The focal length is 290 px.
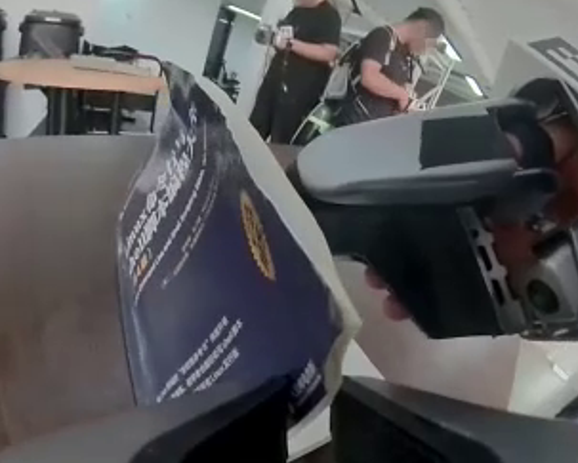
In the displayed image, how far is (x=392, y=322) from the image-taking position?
1.138 feet

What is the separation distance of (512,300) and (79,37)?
3360 millimetres

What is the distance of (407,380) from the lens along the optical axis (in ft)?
0.895

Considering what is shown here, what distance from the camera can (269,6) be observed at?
2881 millimetres

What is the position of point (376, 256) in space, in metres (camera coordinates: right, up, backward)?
(0.039, -0.011, -0.123)

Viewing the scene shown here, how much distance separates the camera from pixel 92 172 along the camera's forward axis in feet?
1.371

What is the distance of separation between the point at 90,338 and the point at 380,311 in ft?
1.061

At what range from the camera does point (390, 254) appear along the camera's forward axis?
0.396 feet

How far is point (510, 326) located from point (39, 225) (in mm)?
445

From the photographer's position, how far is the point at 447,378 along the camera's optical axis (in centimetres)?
28.8

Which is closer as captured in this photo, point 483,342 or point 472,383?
point 472,383

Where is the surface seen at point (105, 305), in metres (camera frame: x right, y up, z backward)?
(-0.172, -0.069, -0.243)

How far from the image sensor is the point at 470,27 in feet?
9.440

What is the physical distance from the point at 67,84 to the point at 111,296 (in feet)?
4.160

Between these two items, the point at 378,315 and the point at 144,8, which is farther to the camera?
the point at 144,8

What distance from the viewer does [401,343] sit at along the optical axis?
0.318 metres

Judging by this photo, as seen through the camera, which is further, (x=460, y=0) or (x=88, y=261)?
(x=460, y=0)

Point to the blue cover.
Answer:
(218, 269)
